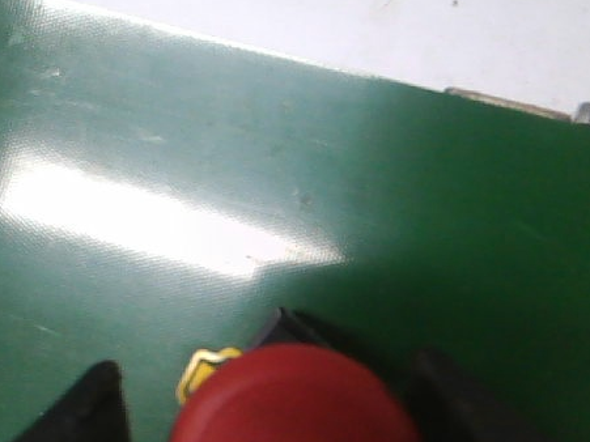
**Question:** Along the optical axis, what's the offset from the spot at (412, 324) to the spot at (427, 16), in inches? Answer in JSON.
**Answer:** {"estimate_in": 3.3}

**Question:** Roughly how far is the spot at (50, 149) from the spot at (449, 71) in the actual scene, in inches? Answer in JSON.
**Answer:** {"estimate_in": 5.6}

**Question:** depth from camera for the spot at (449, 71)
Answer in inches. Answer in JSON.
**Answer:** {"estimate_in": 9.3}

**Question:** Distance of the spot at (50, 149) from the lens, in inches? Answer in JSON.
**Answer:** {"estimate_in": 6.7}

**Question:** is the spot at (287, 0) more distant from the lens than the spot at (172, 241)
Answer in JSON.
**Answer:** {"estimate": true}

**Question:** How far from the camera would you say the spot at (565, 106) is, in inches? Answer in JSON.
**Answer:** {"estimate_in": 9.2}

